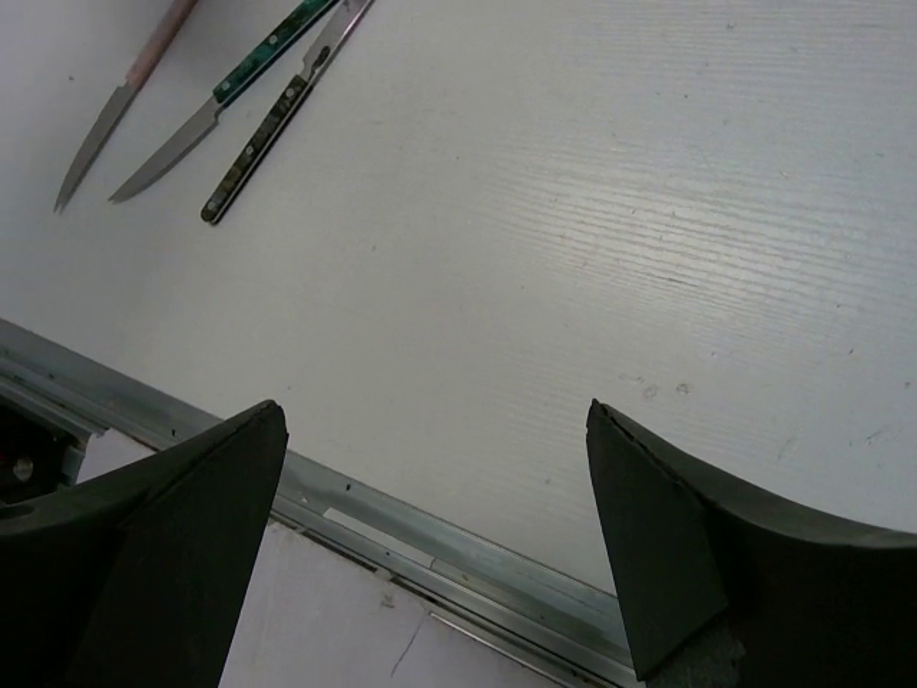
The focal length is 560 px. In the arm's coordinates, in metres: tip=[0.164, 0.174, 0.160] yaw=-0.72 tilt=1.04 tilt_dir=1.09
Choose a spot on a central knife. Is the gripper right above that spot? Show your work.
Central knife: pixel (145, 175)
Spot straight below the gripper: (558, 415)
Gap right in the image ≈ -0.305 m
Gap up in the image ≈ 0.174 m
Image right, in the arm's axes = (cos(yaw), sin(yaw)) = (cos(-0.72), sin(-0.72)) = (0.752, -0.659)
Image up, in the arm's axes = (-sin(yaw), cos(yaw)) = (0.659, 0.752)
Move = gap right · image right + gap up · image up = -0.305 · (0.752, -0.659) + 0.174 · (0.659, 0.752) = (-0.115, 0.332) m
Goal = tip + move = (0.164, 0.174) + (-0.115, 0.332) = (0.049, 0.506) m
Distance to move = √((-0.115)² + 0.332²) = 0.351 m
Lined up (within 0.02 m)? 0.351 ≥ 0.02, so no
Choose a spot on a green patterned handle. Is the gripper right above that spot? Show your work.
Green patterned handle: pixel (297, 92)
Spot straight below the gripper: (558, 415)
Gap right in the image ≈ -0.162 m
Gap up in the image ≈ 0.204 m
Image right, in the arm's axes = (cos(yaw), sin(yaw)) = (cos(-0.72), sin(-0.72)) = (0.752, -0.659)
Image up, in the arm's axes = (-sin(yaw), cos(yaw)) = (0.659, 0.752)
Move = gap right · image right + gap up · image up = -0.162 · (0.752, -0.659) + 0.204 · (0.659, 0.752) = (0.013, 0.260) m
Goal = tip + move = (0.164, 0.174) + (0.013, 0.260) = (0.177, 0.434) m
Distance to move = √(0.013² + 0.260²) = 0.260 m
Lined up (within 0.02 m)? 0.260 ≥ 0.02, so no
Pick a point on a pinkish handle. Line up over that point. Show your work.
Pinkish handle: pixel (161, 39)
Spot straight below the gripper: (558, 415)
Gap right in the image ≈ -0.290 m
Gap up in the image ≈ 0.275 m
Image right, in the arm's axes = (cos(yaw), sin(yaw)) = (cos(-0.72), sin(-0.72)) = (0.752, -0.659)
Image up, in the arm's axes = (-sin(yaw), cos(yaw)) = (0.659, 0.752)
Move = gap right · image right + gap up · image up = -0.290 · (0.752, -0.659) + 0.275 · (0.659, 0.752) = (-0.037, 0.398) m
Goal = tip + move = (0.164, 0.174) + (-0.037, 0.398) = (0.127, 0.572) m
Distance to move = √((-0.037)² + 0.398²) = 0.400 m
Lined up before the move (within 0.02 m)? 0.400 ≥ 0.02, so no
